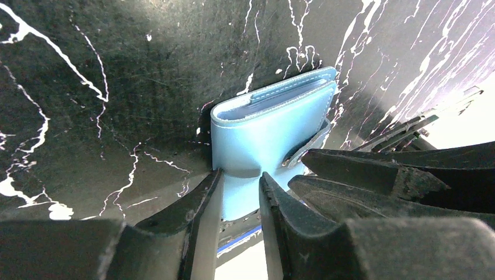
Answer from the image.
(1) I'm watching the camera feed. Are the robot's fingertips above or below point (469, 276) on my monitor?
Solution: Above.
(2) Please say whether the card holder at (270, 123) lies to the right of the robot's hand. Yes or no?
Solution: Yes.
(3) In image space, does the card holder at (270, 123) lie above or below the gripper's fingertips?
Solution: Above.
